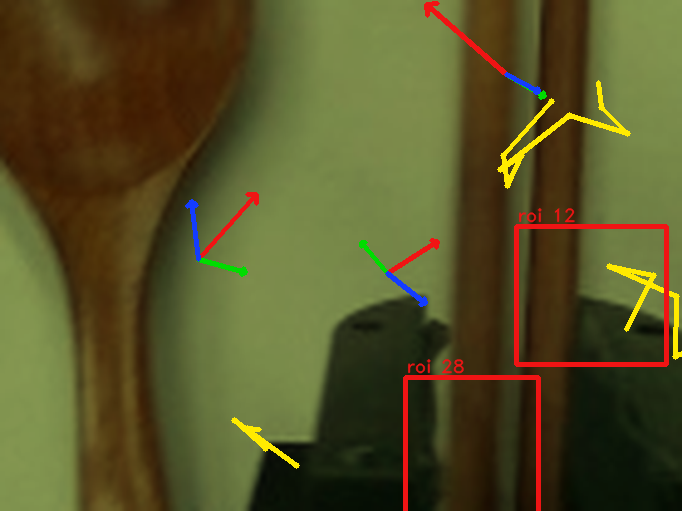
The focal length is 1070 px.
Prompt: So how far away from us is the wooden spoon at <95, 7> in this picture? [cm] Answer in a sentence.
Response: It's about 13.9 cm away.

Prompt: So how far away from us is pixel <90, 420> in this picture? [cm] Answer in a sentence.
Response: That's 12.2 cm.

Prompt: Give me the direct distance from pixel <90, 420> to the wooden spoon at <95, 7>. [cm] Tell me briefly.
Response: Somewhere around 5.3 cm.

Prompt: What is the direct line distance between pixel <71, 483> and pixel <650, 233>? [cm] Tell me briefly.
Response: approx 7.9 cm

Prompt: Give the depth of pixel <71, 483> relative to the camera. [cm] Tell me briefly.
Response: Close to 12.9 cm.

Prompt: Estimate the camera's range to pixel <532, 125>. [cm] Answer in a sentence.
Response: Its depth is about 14.4 cm.

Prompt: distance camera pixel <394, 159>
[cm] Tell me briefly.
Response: Depth: 14.4 cm.

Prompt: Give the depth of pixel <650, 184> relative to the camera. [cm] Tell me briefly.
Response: Roughly 13.9 cm from the viewpoint.

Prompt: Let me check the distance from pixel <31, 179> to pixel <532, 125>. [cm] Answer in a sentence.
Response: They're about 6.5 cm apart.

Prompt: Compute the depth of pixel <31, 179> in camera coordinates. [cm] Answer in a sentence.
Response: It's roughly 13.5 cm from the lens.

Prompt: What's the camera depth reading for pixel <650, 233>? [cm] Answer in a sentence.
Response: It's roughly 13.6 cm from the lens.

